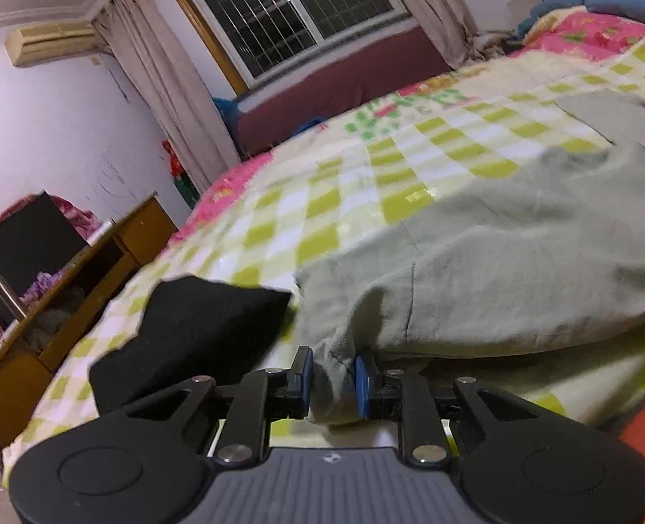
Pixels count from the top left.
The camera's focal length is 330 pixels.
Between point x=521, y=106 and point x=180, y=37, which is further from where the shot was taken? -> Point x=180, y=37.
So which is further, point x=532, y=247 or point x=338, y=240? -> Point x=338, y=240.
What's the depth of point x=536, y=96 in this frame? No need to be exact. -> 54cm.
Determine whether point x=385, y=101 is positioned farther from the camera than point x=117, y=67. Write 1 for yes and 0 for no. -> 0
